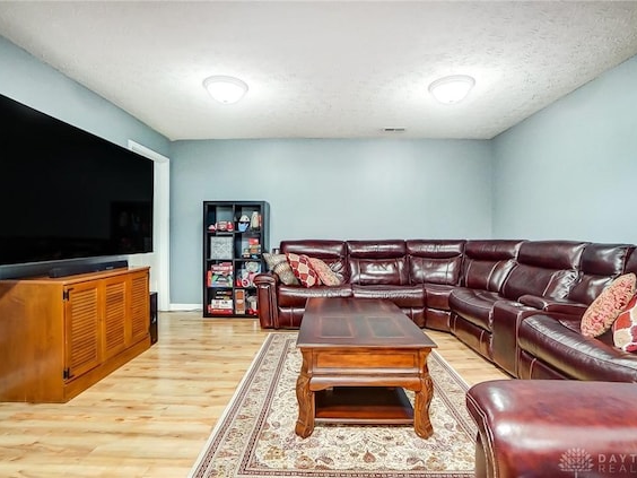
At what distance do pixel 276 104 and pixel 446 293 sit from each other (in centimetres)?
269

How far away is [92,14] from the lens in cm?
201

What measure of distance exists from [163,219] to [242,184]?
45.9 inches

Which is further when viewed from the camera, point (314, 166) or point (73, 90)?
point (314, 166)

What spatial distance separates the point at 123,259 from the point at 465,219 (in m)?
4.39

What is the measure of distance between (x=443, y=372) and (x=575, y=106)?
274 centimetres

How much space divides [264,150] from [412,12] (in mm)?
3020

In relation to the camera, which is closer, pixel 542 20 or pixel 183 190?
pixel 542 20

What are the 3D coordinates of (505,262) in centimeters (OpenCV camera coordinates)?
(199, 25, 354)

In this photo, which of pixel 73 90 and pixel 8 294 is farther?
pixel 73 90

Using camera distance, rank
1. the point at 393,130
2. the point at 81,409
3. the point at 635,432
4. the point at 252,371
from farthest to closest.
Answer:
the point at 393,130 → the point at 252,371 → the point at 81,409 → the point at 635,432

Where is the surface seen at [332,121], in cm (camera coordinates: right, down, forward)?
(17, -138, 394)

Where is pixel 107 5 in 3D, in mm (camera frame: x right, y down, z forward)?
(-1202, -1335, 1928)

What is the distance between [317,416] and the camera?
1781 millimetres

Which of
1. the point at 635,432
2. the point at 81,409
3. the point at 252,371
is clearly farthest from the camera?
the point at 252,371

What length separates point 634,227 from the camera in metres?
2.54

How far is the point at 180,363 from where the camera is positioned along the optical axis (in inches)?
109

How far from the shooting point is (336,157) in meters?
4.68

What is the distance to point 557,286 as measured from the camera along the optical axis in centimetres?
274

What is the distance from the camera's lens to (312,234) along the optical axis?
15.5 ft

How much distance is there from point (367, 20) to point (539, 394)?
211 cm

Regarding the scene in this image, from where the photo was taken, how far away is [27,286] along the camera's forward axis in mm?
2097

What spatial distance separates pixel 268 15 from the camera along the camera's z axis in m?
2.01
